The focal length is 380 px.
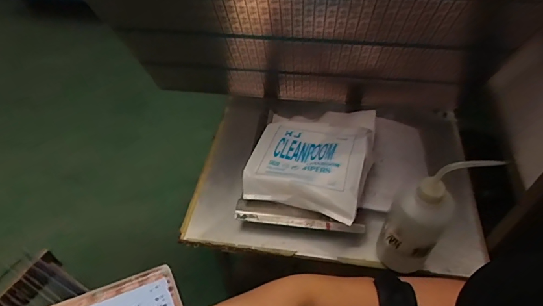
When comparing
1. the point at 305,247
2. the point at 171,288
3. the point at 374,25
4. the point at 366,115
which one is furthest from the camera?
the point at 366,115

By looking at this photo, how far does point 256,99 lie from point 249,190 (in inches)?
10.18

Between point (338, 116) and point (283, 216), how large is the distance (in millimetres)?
247

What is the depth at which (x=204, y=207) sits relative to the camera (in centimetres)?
62.3

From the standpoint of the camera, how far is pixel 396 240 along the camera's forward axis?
0.504 metres

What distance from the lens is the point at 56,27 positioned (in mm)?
1781

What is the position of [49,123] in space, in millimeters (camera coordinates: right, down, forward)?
(-862, -113, 1479)

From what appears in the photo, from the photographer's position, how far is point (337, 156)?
1.893 feet

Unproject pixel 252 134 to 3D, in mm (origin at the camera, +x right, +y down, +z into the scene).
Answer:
(-38, -36, 734)

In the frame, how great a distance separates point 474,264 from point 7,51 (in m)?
1.988

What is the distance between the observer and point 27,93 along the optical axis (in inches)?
62.26

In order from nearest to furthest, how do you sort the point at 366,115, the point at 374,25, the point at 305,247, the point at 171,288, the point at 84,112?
the point at 171,288
the point at 374,25
the point at 305,247
the point at 366,115
the point at 84,112

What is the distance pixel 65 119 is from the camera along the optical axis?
1485mm

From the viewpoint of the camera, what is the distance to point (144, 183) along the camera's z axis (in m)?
1.305

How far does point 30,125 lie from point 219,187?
3.881 feet

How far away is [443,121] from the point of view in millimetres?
804

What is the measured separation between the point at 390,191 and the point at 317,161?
0.489ft

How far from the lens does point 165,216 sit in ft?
4.135

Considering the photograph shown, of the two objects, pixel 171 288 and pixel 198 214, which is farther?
pixel 198 214

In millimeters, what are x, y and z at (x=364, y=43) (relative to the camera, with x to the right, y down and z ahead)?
(138, -161, 563)

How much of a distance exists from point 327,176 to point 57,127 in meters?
1.292

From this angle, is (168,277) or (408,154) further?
(408,154)

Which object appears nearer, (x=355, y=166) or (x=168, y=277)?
(x=168, y=277)
